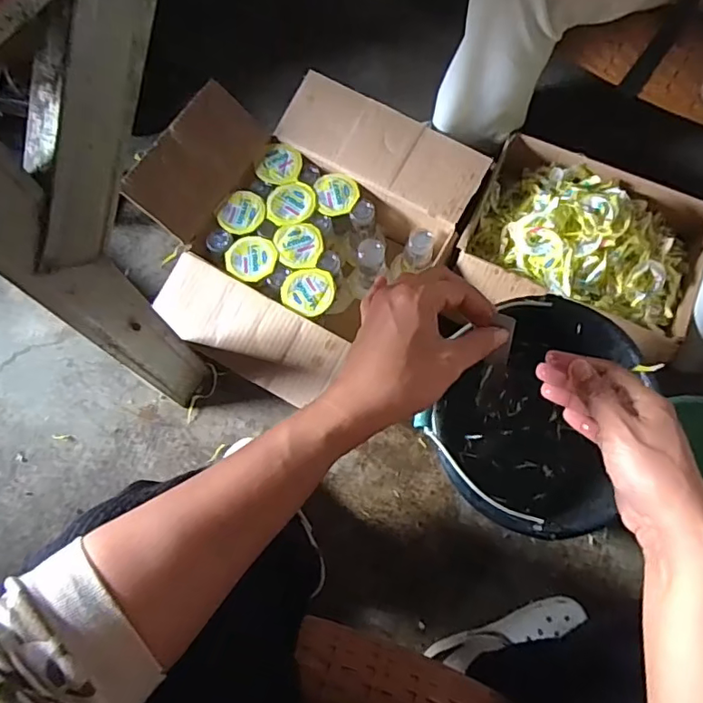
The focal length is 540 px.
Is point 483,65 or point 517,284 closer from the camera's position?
point 483,65

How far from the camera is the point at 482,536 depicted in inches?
31.65

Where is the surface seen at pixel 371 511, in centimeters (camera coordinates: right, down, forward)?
(3.1, 24.1, 81.7)

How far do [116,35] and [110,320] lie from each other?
285mm

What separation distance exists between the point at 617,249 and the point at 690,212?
0.570 ft

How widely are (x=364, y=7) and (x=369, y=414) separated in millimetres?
915

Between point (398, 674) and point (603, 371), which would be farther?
point (398, 674)

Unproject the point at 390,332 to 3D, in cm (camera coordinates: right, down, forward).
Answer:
(2.3, -1.1, 32.0)

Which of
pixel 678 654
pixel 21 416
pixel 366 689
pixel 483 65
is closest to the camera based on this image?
pixel 678 654

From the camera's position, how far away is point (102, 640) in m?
0.261

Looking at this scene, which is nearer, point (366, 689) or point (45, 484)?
point (366, 689)

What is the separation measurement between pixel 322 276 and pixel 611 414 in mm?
506

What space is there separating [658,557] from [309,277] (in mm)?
569

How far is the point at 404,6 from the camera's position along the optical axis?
0.985m

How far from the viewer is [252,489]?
295 mm

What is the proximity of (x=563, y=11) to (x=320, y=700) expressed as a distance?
0.766 metres

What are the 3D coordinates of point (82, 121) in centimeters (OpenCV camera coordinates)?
(-20.6, -17.6, 41.5)

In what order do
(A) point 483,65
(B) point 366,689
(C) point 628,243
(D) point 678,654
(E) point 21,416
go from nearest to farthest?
(D) point 678,654
(B) point 366,689
(A) point 483,65
(C) point 628,243
(E) point 21,416

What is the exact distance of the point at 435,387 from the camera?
0.321 m

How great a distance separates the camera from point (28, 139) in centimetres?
42.3

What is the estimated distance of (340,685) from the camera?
0.465 m

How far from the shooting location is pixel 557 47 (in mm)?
721

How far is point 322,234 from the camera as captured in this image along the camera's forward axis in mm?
818
